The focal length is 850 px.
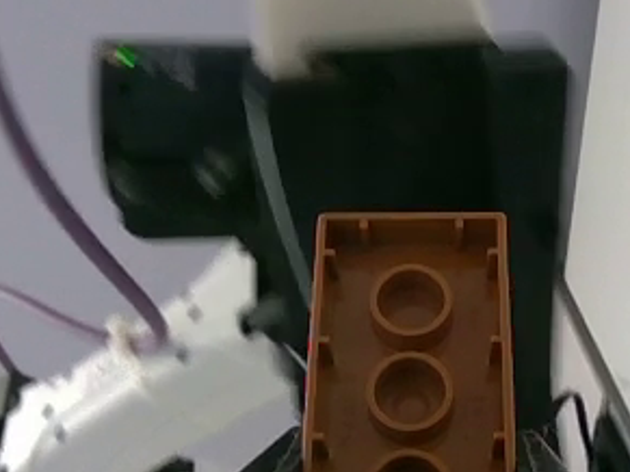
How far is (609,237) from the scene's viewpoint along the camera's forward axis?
2.122ft

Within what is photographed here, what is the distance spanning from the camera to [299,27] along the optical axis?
211 mm

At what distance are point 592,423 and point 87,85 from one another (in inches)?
19.20

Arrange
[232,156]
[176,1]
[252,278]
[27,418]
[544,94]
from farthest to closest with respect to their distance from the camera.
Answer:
[176,1], [27,418], [252,278], [232,156], [544,94]

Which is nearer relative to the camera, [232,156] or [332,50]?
[332,50]

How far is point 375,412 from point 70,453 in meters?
0.35

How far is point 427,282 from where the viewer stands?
0.462 feet

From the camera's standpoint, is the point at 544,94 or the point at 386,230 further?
the point at 544,94

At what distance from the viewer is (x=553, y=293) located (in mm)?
200

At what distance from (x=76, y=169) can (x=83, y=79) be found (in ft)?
0.26

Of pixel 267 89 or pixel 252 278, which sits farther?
pixel 252 278

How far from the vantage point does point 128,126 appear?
11.44 inches

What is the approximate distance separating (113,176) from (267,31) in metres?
0.10

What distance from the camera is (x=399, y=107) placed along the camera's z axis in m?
0.20

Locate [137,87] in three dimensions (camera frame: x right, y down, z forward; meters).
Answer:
(-0.056, -0.047, 0.293)

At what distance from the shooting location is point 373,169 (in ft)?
0.67

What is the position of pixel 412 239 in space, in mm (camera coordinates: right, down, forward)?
(17, 1, 149)

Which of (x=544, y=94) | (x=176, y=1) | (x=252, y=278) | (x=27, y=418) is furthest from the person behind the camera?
(x=176, y=1)

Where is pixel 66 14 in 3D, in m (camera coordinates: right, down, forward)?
(-0.179, -0.161, 0.682)

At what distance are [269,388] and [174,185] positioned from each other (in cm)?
13.5

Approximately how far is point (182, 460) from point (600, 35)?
43.0 cm

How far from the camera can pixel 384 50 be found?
0.21 meters

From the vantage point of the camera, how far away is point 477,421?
0.13 meters
